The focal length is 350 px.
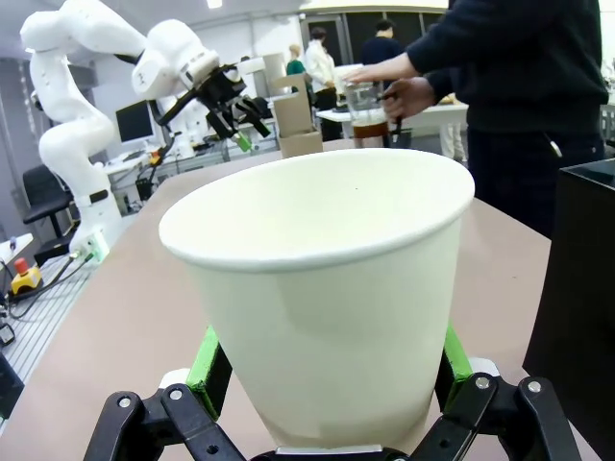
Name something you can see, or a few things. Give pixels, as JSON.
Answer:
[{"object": "dark brown drink", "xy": [365, 130]}]

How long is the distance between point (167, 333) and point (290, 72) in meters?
4.88

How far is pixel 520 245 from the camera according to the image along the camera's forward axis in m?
0.34

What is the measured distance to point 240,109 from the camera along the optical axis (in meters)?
0.69

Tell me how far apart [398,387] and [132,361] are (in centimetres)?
27.7

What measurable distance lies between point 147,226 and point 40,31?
0.60 meters

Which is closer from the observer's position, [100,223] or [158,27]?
[158,27]

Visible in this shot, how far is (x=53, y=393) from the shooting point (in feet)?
0.79

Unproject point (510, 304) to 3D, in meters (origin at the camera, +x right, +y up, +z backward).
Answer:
(0.173, -0.058, -0.261)

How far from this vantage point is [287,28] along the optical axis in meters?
5.64

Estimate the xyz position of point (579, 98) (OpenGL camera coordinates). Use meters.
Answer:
(0.401, 0.206, -0.373)

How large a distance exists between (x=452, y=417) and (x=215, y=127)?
25.55 inches

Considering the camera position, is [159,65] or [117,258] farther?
[159,65]

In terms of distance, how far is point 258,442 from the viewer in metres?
0.19

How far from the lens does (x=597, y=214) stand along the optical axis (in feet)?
0.40

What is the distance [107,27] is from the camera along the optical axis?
617 millimetres

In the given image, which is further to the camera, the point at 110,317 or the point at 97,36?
the point at 97,36

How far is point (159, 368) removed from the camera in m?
0.27
